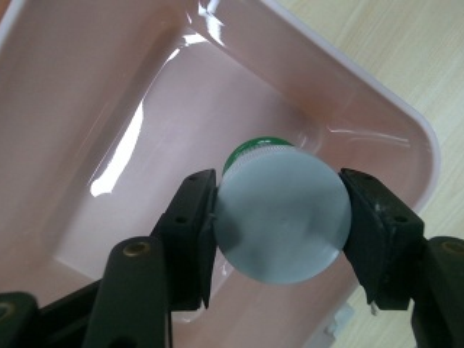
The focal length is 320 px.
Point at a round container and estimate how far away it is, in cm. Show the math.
Pixel: (283, 202)
Edge pixels: (249, 274), (309, 153)
Apparent size = sqrt((309 - 249)**2 + (274 - 153)**2) = 135 px
Actual size ~ 3.9 cm
Distance = focal length * actual size / apparent size = 320 * 3.9 / 135 = 9.2 cm
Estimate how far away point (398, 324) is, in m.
0.293
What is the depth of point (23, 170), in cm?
20.4
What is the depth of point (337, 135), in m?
0.229
